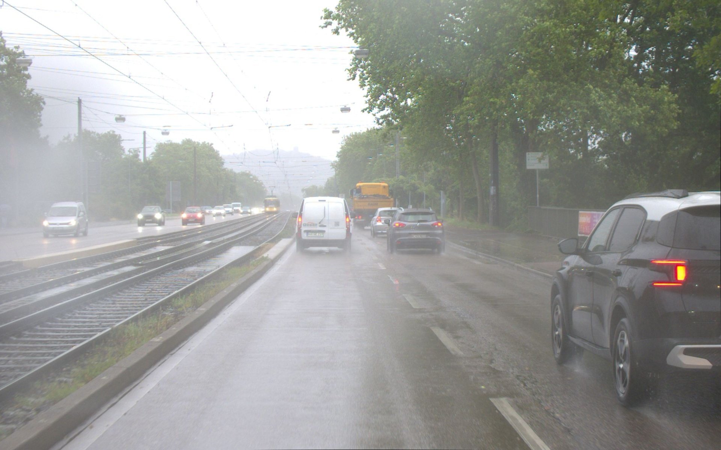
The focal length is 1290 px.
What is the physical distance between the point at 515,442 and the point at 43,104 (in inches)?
2736

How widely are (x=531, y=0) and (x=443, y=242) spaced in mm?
15343

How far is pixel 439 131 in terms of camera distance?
2949 inches

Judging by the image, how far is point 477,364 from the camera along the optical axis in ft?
39.9

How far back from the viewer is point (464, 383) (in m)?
10.8

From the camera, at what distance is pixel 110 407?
9.33 m

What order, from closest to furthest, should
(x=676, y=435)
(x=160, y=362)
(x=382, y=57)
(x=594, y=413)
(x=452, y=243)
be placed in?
(x=676, y=435) → (x=594, y=413) → (x=160, y=362) → (x=452, y=243) → (x=382, y=57)

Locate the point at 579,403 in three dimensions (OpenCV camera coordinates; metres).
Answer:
(1.71, 1.41, 9.93)

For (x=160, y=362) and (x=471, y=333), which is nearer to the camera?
(x=160, y=362)

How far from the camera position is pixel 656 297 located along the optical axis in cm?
850

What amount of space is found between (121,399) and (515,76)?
43825mm

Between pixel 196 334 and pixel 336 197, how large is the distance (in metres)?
25.3

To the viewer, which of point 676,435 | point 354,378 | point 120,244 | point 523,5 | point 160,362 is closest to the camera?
point 676,435

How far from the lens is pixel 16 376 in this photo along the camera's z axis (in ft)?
43.2

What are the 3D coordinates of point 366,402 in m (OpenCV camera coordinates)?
(0.06, 1.37, 9.77)

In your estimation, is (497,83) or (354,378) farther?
(497,83)

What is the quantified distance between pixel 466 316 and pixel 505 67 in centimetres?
3648

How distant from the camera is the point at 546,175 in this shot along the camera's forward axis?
60655 millimetres

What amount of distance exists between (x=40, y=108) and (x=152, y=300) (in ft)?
180

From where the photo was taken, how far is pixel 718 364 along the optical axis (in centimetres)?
836

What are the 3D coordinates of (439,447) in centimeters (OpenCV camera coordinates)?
(51, 142, 808)

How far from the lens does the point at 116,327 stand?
17.9 m

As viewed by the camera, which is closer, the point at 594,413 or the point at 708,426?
the point at 708,426
